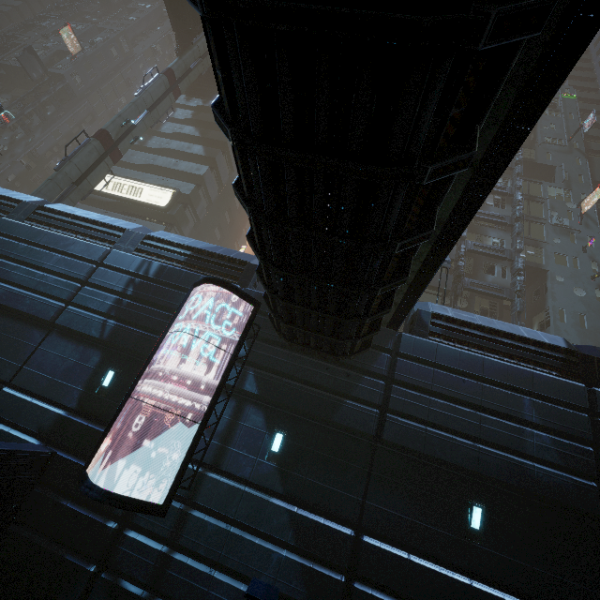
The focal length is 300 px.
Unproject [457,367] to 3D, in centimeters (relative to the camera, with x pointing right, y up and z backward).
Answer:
(517, -219, -982)

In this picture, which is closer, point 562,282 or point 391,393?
point 391,393

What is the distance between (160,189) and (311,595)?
32292 millimetres

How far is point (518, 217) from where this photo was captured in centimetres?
2705

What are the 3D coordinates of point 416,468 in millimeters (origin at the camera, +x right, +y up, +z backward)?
(3362, -4847, -8641)

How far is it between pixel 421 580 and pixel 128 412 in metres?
9.30

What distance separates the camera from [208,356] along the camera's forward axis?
10.5 metres

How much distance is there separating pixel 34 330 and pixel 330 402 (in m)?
11.0

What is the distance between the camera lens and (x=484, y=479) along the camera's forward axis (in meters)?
8.48

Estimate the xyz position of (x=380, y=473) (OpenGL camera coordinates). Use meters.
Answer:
(2.30, -4.98, -8.59)

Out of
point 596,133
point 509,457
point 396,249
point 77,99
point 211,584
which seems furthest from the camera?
point 77,99

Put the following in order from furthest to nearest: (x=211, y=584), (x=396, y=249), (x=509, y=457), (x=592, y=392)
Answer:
(x=592, y=392) → (x=509, y=457) → (x=211, y=584) → (x=396, y=249)

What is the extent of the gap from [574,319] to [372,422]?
25.1 metres

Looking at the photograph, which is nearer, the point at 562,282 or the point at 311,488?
the point at 311,488

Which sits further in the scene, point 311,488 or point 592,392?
point 592,392

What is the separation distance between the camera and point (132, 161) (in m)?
33.4

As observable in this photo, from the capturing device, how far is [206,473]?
8516mm

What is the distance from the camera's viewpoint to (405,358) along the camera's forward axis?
33.5 feet

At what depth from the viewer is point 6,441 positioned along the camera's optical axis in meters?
9.03

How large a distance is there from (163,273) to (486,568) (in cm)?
1347

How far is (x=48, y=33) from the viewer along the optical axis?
4912 cm

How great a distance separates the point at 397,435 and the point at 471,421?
2.30m

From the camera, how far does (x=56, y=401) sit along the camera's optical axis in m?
9.77
